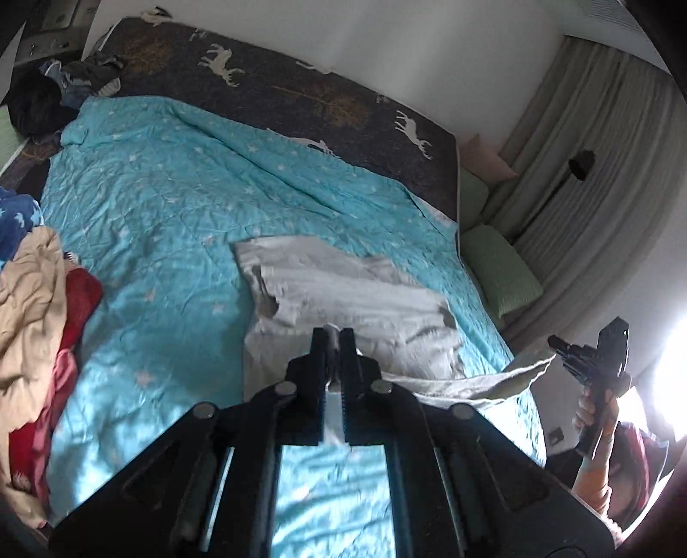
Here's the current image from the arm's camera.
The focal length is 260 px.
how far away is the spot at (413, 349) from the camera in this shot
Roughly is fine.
About 0.44 metres
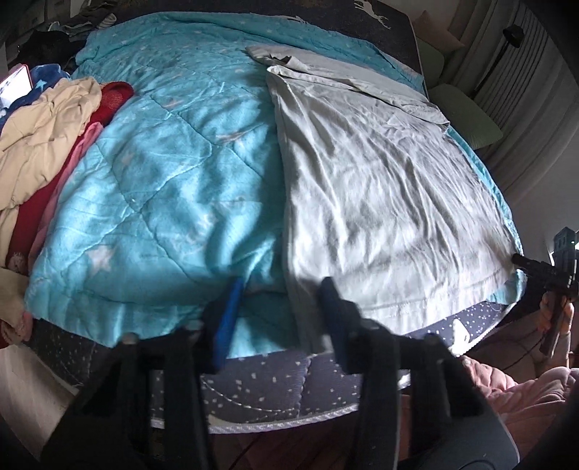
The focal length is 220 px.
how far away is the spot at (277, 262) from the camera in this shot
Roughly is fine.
About 0.14 metres
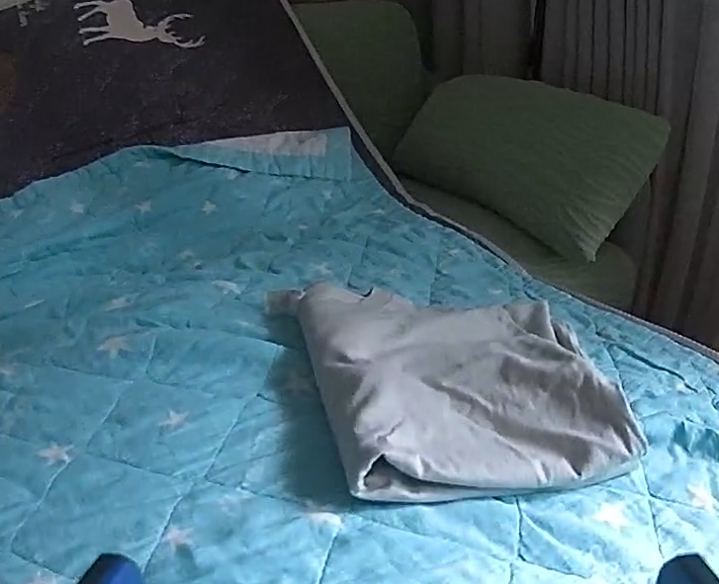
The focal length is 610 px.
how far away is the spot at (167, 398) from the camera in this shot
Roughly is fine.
About 0.44 metres
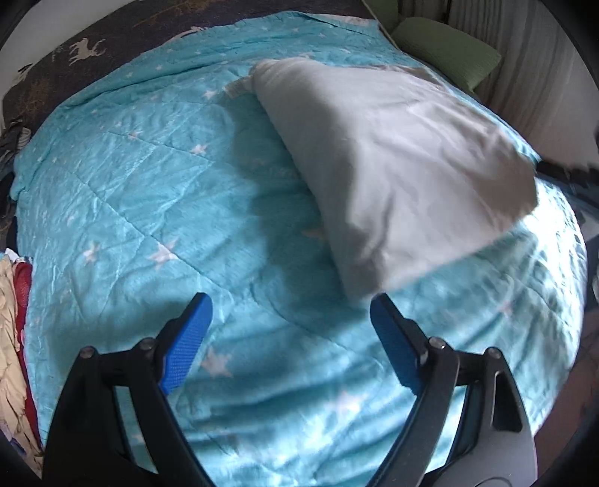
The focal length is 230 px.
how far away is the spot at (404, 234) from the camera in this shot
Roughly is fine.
About 0.10 metres
